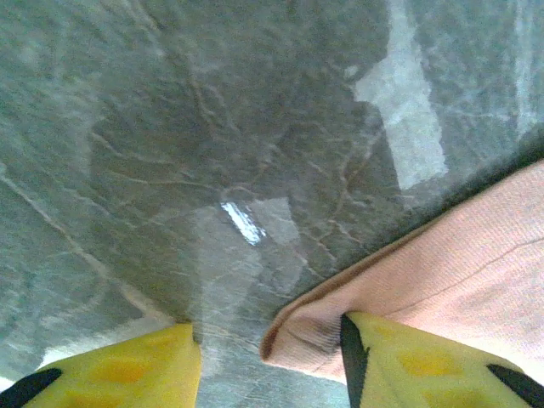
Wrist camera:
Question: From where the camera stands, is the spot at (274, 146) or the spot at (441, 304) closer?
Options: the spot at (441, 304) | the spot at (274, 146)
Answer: the spot at (274, 146)

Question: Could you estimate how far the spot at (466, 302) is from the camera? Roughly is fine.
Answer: 3 inches.

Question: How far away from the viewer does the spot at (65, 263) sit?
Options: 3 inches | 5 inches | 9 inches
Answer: 3 inches

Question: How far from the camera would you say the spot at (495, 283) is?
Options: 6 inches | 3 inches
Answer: 3 inches

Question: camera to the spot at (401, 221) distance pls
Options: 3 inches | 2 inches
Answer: 3 inches

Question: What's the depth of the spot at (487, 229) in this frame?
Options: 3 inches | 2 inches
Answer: 3 inches

